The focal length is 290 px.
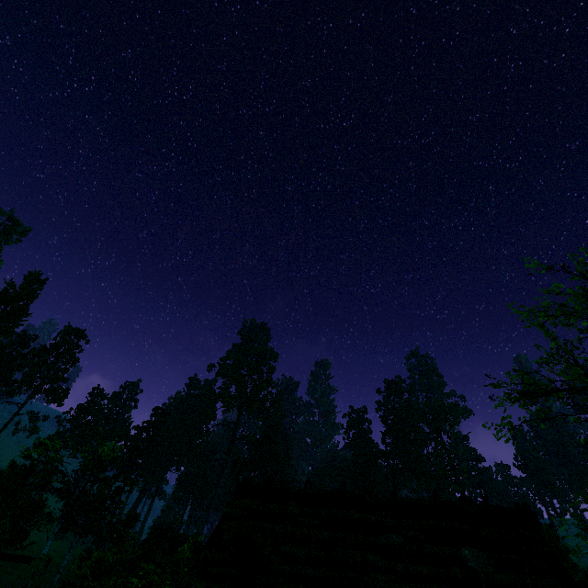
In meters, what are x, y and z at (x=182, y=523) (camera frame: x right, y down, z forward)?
(-23.75, 48.78, 62.56)

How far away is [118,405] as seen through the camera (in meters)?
65.9

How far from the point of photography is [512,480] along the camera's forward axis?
7638cm

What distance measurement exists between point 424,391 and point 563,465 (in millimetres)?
39086

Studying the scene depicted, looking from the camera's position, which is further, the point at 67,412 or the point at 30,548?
the point at 67,412

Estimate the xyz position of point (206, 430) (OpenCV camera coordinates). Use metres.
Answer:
(-20.95, 32.57, 70.19)

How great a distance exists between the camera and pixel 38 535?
175 ft

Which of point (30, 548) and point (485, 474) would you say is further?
point (485, 474)

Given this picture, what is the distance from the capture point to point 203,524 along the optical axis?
53281 mm

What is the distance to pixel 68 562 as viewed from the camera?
40438 millimetres

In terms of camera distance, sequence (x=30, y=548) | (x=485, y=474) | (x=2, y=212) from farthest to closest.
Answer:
(x=485, y=474), (x=2, y=212), (x=30, y=548)

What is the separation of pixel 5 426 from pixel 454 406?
273 feet

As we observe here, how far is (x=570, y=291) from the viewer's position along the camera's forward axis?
9555mm

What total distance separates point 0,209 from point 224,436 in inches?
2741

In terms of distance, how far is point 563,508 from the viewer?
72188mm

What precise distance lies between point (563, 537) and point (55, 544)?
63.9 metres

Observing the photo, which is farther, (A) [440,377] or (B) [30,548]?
(A) [440,377]

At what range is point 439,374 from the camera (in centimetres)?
7712

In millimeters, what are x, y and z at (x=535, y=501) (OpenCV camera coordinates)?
(57473, 49372, 70062)

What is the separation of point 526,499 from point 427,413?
3781 centimetres

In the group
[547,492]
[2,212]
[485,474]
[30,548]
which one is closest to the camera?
[30,548]

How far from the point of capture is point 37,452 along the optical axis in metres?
30.1

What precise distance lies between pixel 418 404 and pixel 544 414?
71.3 metres
